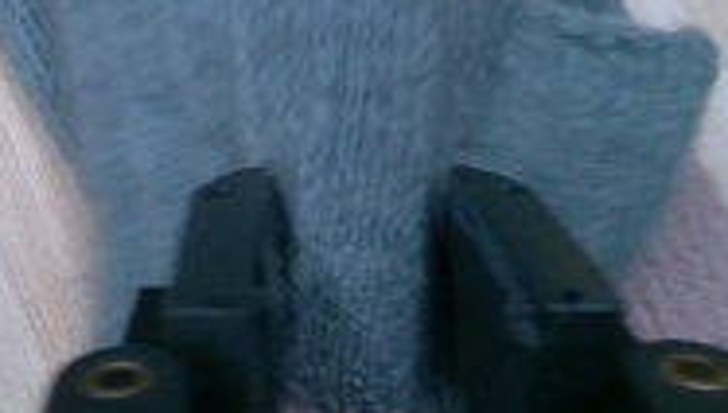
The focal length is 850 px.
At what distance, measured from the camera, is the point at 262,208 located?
0.09m

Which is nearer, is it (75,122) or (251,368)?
(251,368)

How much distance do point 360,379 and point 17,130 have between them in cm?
8.6

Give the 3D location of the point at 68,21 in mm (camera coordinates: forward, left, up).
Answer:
(137, 49, 31)

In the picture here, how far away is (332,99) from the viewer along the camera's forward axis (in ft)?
0.35

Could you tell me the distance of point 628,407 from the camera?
71 mm

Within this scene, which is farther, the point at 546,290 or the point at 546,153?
the point at 546,153

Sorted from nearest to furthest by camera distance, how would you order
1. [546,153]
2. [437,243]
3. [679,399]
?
[679,399] → [437,243] → [546,153]

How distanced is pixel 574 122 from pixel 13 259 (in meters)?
0.10

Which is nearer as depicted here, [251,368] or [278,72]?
[251,368]

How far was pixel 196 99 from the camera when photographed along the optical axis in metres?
0.12

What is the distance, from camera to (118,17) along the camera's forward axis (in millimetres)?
133

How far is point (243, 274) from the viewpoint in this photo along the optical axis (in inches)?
3.11

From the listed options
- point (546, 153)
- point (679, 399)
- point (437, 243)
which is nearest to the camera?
point (679, 399)

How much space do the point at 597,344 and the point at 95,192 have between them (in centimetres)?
9.0

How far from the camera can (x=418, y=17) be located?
0.353 feet

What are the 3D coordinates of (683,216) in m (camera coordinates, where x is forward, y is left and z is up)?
(0.136, -0.049, -0.001)

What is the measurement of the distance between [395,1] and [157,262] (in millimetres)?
50

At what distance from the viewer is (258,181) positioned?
0.331 feet

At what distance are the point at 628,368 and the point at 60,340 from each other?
0.10 m

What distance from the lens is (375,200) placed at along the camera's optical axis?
0.10 meters

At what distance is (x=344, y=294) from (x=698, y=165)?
8.0 cm

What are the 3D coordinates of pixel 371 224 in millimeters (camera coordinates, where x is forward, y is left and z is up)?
(101, -1, -2)
